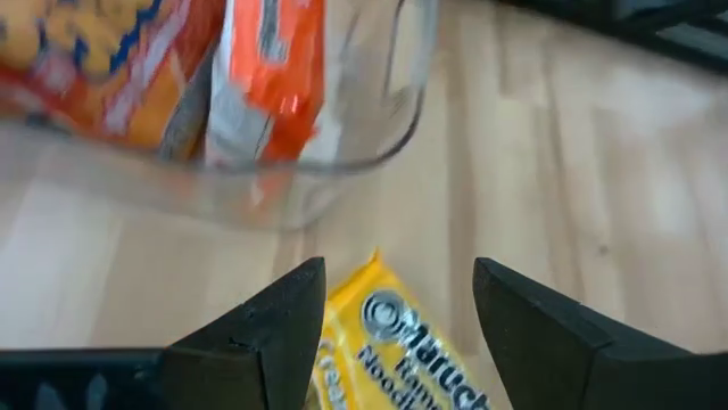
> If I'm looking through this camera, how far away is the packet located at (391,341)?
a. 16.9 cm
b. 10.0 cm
a. 16.9 cm
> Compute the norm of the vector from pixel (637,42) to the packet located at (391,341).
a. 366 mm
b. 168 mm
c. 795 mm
a. 366 mm
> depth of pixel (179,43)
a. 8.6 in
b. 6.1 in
b. 6.1 in
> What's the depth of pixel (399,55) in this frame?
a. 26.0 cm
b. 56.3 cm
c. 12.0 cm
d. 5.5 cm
a. 26.0 cm
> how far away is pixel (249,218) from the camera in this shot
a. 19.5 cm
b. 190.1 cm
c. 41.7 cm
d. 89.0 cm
a. 19.5 cm
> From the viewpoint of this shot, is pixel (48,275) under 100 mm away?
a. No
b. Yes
a. No
